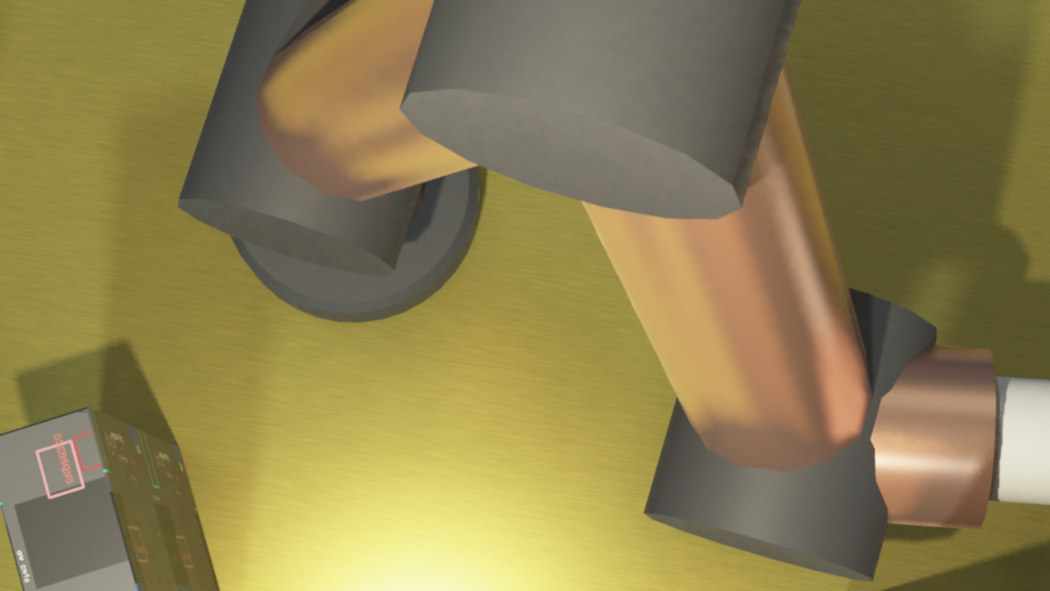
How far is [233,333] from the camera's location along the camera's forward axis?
0.842 meters

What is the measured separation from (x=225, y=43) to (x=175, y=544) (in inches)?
9.80

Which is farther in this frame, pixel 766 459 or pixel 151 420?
pixel 151 420

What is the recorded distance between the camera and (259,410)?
83.6 cm

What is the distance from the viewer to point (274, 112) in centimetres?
65.4

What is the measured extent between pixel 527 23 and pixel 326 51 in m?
0.187

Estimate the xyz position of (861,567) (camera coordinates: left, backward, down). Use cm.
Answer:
(-11.9, -65.4, 9.6)

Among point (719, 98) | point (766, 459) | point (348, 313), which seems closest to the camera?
point (719, 98)

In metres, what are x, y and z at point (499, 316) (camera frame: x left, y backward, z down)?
(0.011, -0.843, 0.010)

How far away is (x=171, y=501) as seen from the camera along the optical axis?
2.521 feet

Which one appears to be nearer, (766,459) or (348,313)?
(766,459)

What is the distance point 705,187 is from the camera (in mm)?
441

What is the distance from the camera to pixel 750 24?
429 millimetres

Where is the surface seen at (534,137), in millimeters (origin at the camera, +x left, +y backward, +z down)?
(-2, -442, -38)

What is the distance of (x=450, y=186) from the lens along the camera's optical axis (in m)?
0.817

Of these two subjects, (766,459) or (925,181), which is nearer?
(766,459)

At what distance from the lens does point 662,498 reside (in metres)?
0.665

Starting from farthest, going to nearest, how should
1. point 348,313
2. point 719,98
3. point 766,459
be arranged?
point 348,313 > point 766,459 > point 719,98

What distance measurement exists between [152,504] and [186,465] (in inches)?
4.17

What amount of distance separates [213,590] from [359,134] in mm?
298

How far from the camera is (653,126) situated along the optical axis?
41.4 cm

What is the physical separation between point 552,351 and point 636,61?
1.426 feet

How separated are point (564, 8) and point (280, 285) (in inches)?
16.43
